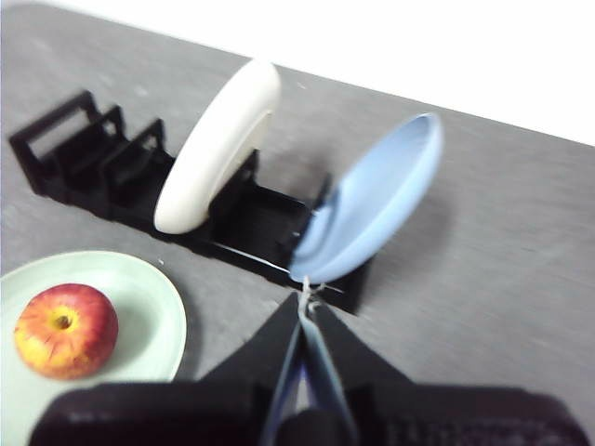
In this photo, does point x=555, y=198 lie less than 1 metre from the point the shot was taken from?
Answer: Yes.
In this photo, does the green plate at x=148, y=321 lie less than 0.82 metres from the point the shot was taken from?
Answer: Yes.
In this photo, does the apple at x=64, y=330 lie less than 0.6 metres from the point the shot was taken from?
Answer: Yes.
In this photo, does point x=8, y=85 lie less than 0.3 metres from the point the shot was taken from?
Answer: No.
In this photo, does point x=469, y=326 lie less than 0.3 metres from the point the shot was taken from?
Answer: No.
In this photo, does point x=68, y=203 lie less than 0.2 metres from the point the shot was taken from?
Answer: No.
